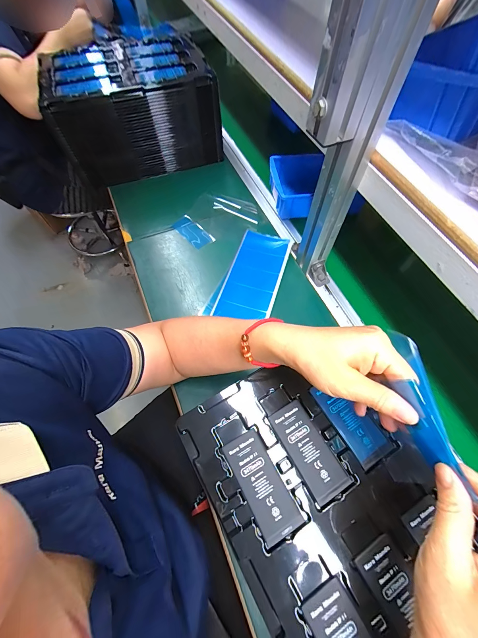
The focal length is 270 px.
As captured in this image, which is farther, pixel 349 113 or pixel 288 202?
pixel 288 202

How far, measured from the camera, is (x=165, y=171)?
2.130ft

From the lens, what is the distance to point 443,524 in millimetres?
187

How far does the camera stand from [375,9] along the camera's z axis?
206mm

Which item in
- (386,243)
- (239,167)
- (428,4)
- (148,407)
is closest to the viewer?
(428,4)

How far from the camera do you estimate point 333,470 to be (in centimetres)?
29.4

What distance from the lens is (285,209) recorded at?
0.563m

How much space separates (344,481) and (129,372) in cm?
26.4

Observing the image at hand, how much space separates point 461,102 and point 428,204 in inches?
3.87

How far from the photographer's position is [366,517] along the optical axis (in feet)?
0.904

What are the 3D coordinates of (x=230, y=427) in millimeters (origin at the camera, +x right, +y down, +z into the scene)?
(-10, 126, 317)

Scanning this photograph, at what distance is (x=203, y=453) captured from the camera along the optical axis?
30.0 cm

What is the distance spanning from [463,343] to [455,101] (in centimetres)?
80.5

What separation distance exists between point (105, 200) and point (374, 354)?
3.689 feet

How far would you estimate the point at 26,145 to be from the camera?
79.8 cm

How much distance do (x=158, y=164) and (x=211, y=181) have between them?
13.2 centimetres

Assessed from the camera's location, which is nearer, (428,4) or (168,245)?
(428,4)

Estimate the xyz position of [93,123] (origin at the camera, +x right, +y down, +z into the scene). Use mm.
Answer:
(-283, -382, 524)

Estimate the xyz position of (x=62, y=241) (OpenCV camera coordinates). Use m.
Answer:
(-0.959, -0.424, 1.473)

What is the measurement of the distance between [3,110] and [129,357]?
84.2cm

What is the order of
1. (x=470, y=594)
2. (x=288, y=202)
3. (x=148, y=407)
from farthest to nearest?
(x=148, y=407)
(x=288, y=202)
(x=470, y=594)

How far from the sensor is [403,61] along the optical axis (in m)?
0.248

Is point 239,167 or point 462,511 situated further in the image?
point 239,167
